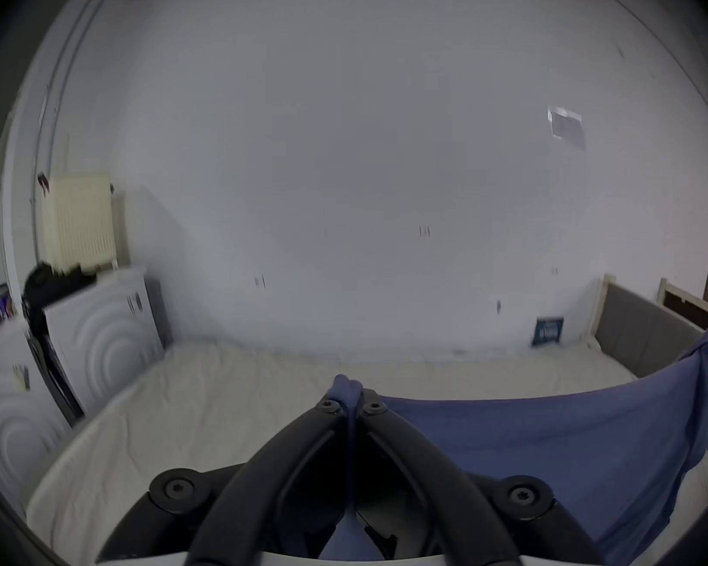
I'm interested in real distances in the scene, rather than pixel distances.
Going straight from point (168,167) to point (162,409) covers 101.8 cm.
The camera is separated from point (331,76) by 70.0 cm.
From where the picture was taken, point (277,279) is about 95.6 cm away.
